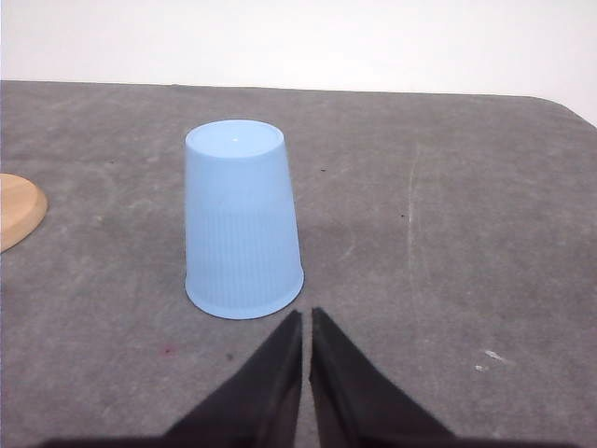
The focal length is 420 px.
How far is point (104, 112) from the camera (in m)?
0.576
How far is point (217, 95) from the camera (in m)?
0.654
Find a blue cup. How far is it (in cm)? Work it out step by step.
Pixel: (243, 256)
Endpoints: (244, 119), (244, 318)
Apparent size = 318 - 119 = 199 px
True size: about 12.6 cm
Distance = focal length * true size / apparent size = 420 * 12.6 / 199 = 26.6 cm
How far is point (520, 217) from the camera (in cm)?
38.3
